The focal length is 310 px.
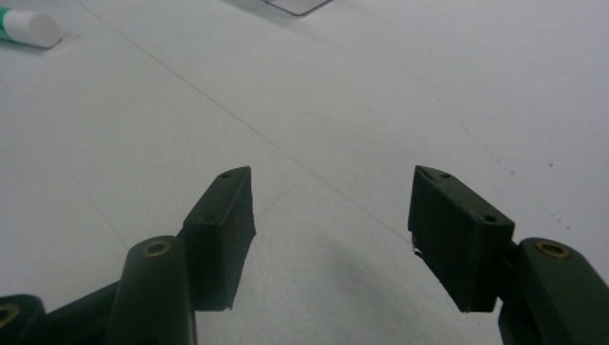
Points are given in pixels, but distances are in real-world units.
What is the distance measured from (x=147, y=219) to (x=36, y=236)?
0.184 ft

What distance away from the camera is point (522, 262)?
0.065 meters

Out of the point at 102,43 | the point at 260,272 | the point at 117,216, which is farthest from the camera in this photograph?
the point at 102,43

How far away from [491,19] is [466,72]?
8.0cm

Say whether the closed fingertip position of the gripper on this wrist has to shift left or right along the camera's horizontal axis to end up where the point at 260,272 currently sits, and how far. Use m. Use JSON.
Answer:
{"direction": "left", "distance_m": 0.029}

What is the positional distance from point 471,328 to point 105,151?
0.214 metres

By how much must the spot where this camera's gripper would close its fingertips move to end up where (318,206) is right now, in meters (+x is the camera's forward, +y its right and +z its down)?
(0.050, -0.001, 0.011)

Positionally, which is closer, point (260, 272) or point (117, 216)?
point (260, 272)

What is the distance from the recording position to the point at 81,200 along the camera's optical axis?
170 mm

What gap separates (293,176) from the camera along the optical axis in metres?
0.174

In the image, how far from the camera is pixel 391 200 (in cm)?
16.3

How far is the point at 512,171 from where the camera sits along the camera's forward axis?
17.0cm

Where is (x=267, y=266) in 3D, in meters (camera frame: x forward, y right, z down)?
(0.145, -0.017, 0.044)

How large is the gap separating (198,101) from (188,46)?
0.071 m

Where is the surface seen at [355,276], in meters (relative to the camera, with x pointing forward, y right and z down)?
(0.141, 0.023, 0.047)

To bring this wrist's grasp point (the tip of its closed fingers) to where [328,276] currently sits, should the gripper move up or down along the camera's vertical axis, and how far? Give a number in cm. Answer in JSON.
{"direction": "down", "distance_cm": 4.1}

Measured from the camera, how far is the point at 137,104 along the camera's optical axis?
8.46 inches

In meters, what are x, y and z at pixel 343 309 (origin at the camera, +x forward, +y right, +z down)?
(0.133, 0.017, 0.059)

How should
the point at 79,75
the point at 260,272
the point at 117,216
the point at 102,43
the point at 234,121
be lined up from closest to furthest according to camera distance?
the point at 260,272, the point at 117,216, the point at 234,121, the point at 79,75, the point at 102,43

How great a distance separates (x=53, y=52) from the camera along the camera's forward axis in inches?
10.09

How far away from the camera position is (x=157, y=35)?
267 mm

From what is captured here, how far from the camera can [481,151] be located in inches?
7.03

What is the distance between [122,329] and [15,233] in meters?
0.165

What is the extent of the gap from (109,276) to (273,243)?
0.078m

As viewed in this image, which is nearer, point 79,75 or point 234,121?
point 234,121

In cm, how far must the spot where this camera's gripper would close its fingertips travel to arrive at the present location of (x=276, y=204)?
5.8

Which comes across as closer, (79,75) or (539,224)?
(539,224)
